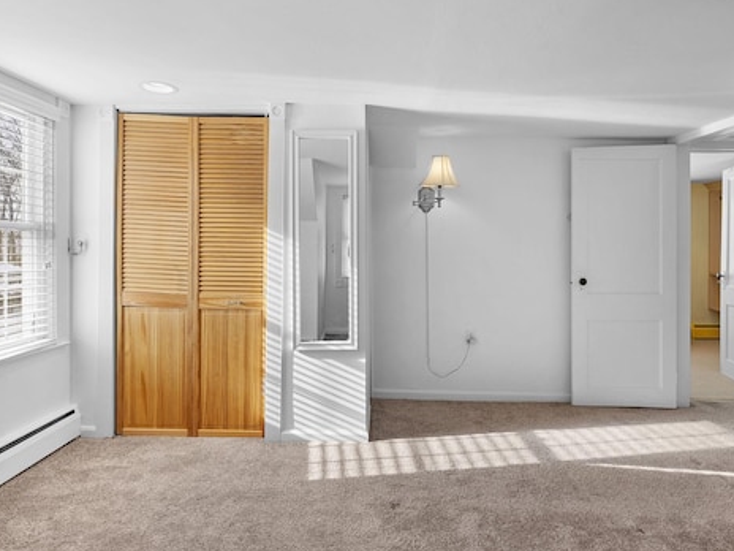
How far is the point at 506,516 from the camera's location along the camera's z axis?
2717mm

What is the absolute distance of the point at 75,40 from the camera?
256 centimetres

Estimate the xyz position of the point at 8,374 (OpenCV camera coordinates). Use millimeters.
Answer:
(-2056, 564, 3272)

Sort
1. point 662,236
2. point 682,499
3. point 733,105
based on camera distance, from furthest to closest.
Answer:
1. point 662,236
2. point 733,105
3. point 682,499

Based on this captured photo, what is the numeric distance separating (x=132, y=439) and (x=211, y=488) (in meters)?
1.06

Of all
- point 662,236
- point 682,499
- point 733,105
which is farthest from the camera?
point 662,236

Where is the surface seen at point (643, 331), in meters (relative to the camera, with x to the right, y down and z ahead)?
(2.29, 0.46, 4.53)

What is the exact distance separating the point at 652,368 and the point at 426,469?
7.84 feet

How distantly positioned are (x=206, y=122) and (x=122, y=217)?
869mm

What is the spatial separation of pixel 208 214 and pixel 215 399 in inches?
49.9

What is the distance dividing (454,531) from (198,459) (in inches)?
65.9

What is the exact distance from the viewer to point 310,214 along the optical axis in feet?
12.2

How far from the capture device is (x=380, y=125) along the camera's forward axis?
164 inches

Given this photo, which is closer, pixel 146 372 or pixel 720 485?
pixel 720 485

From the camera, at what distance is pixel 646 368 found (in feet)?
14.9

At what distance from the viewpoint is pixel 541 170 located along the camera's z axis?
4682mm

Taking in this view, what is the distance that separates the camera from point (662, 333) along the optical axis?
451cm

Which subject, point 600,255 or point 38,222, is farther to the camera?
point 600,255

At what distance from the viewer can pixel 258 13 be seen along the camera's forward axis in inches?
86.9

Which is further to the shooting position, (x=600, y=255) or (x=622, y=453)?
(x=600, y=255)

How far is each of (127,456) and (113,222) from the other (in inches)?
60.3

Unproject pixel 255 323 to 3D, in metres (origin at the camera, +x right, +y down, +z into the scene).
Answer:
(-0.76, 0.33, 3.82)

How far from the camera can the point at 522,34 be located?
7.73ft
